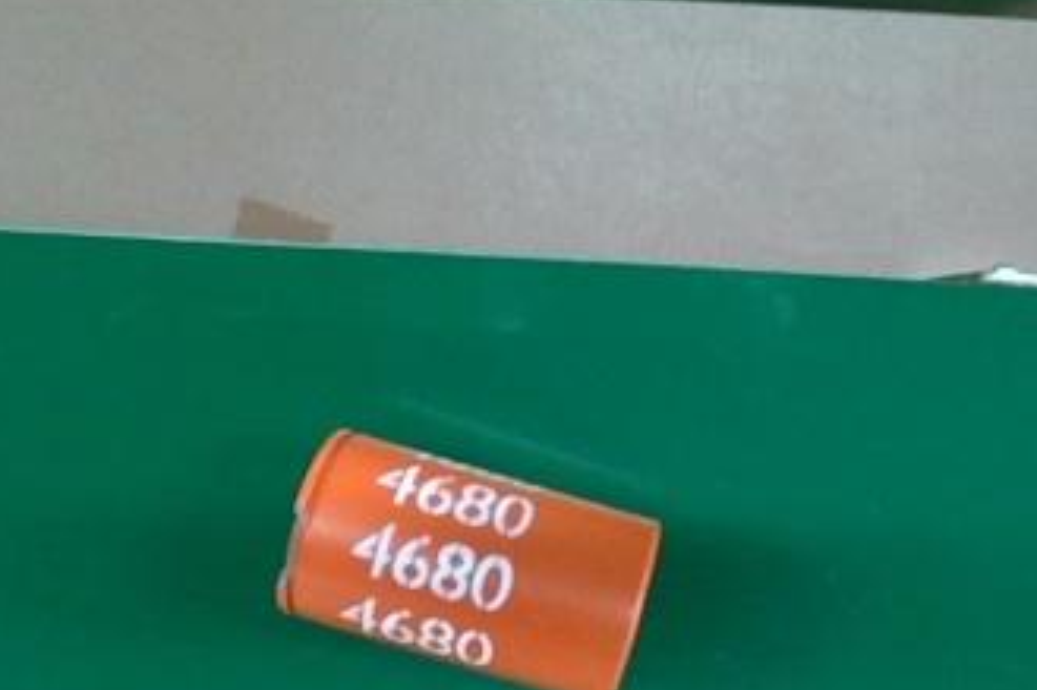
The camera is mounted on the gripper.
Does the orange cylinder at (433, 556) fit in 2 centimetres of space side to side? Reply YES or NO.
NO
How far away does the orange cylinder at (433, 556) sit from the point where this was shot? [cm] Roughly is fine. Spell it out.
twenty-three centimetres
